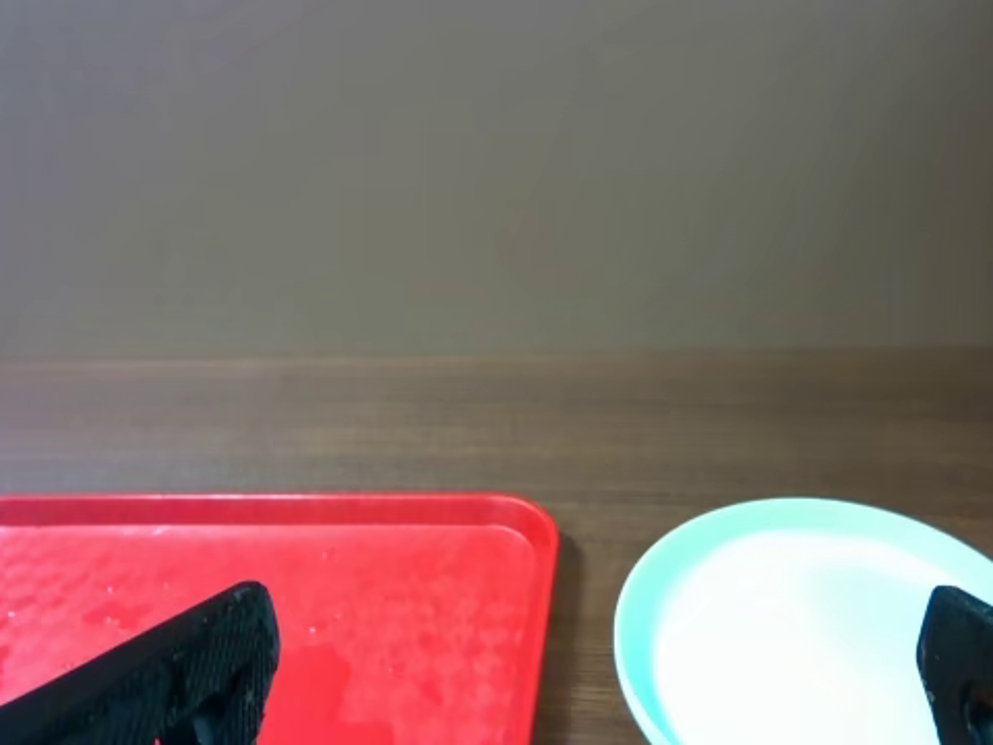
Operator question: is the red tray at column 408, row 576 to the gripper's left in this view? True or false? True.
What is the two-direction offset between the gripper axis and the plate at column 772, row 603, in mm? The alignment correction needed for the plate at column 772, row 603 in the tool frame is 86 millimetres right and 174 millimetres down.
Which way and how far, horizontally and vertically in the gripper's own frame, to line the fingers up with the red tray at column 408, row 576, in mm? Move the gripper 105 millimetres left and 183 millimetres down.
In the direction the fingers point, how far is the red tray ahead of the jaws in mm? That'd be 213 millimetres.
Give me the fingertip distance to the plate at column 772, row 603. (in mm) Something like 268 millimetres.
